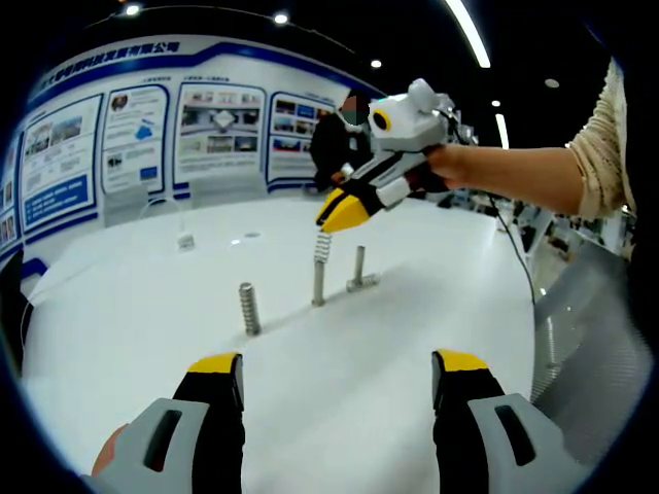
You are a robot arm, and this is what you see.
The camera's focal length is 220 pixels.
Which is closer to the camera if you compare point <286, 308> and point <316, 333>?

Point <316, 333> is closer to the camera.

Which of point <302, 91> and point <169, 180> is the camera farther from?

point <302, 91>

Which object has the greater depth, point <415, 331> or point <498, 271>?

Point <498, 271> is the more distant one.

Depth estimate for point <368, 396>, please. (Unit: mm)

148 mm, roughly.

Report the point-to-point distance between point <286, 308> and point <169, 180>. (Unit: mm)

2038 mm or so.

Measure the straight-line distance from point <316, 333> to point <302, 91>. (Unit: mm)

About 2777 mm apart.

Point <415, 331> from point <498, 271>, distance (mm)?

That's roughly 334 mm.

